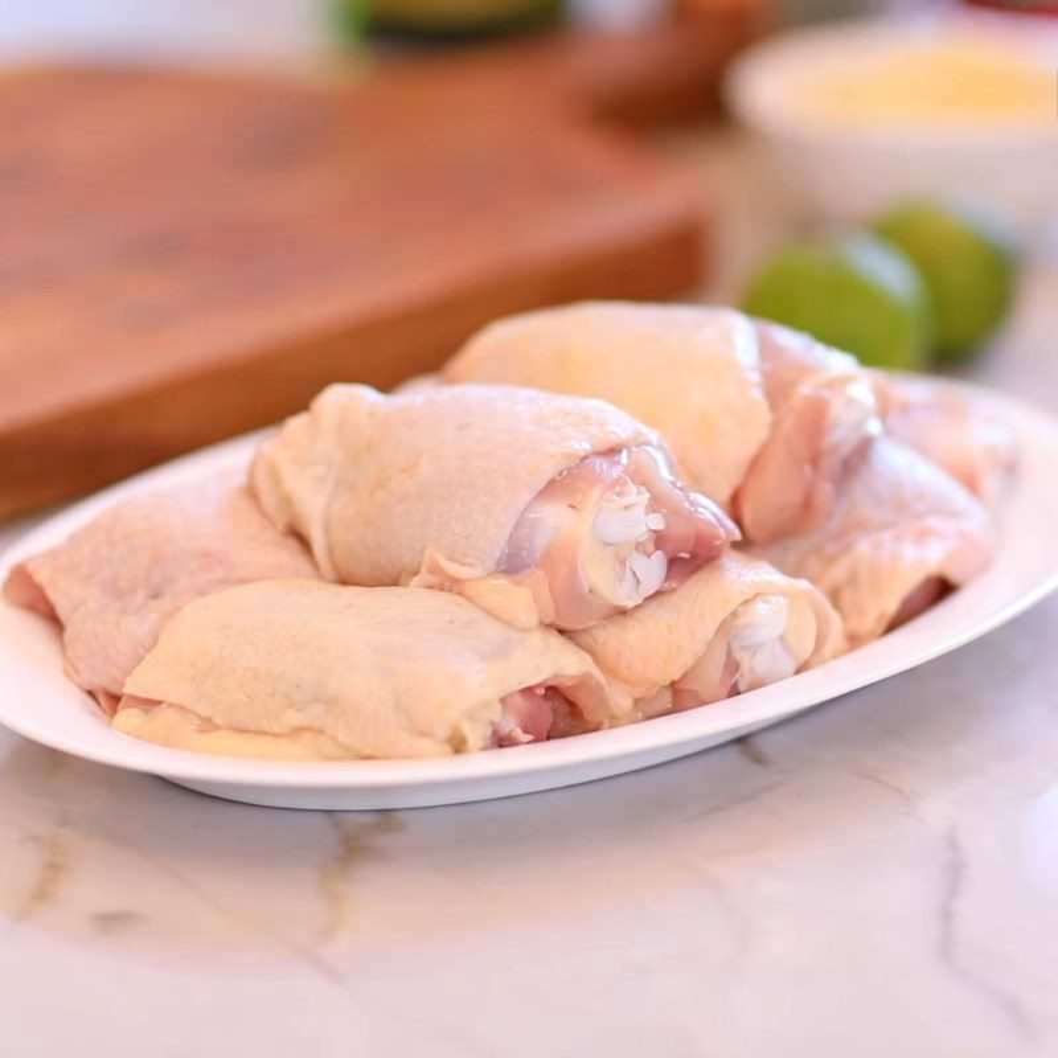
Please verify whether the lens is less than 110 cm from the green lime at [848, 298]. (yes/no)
yes
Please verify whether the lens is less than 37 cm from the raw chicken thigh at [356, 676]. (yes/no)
no
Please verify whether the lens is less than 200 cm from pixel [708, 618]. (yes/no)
yes
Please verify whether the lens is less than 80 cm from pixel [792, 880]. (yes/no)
yes
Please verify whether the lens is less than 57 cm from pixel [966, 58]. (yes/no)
no
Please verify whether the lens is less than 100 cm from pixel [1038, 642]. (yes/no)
yes
